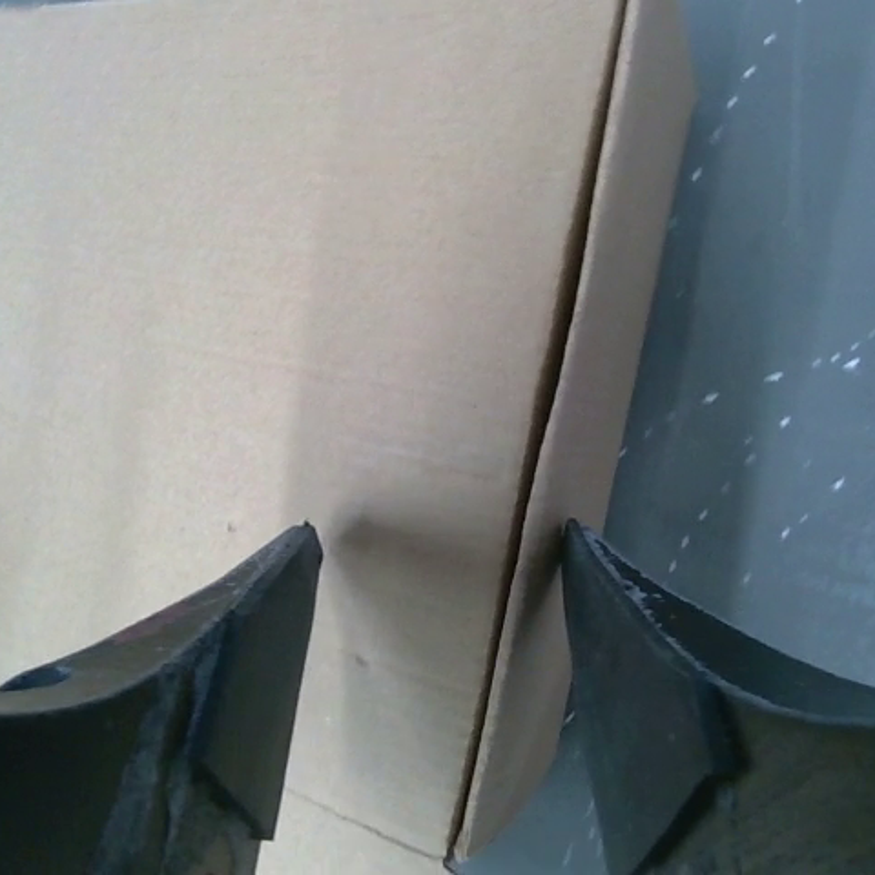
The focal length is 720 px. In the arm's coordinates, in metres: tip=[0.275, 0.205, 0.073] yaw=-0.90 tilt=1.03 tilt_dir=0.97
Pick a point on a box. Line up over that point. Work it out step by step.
Box: pixel (236, 272)
Where the gripper would land: (439, 540)
Gap right in the image ≈ -0.051 m
Gap up in the image ≈ 0.062 m
Image right, in the arm's axes = (cos(yaw), sin(yaw)) = (cos(-0.90), sin(-0.90)) = (0.622, -0.783)
Image up, in the arm's axes = (-sin(yaw), cos(yaw)) = (0.783, 0.622)
Move = gap right * image right + gap up * image up = -0.051 * (0.622, -0.783) + 0.062 * (0.783, 0.622) = (0.017, 0.078) m
Target = tip + move = (0.275, 0.205) + (0.017, 0.078) = (0.292, 0.283) m
Length of the move = sqrt(0.017^2 + 0.078^2) = 0.080 m
Lined up to begin with (within 0.02 m)? 0.080 >= 0.02, so no
